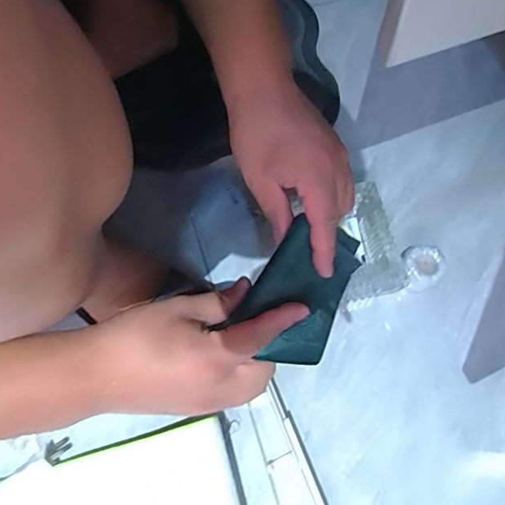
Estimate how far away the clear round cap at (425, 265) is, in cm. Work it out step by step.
Edges: (401, 257), (444, 257)
Actual span ≈ 5.3 cm
Span in pixels = 444 − 401 = 43 px
Focal length ≈ 450 px
Distance from the camera = focal length × actual span ÷ span in pixels = 450 × 5.3 ÷ 43 = 55.5 cm
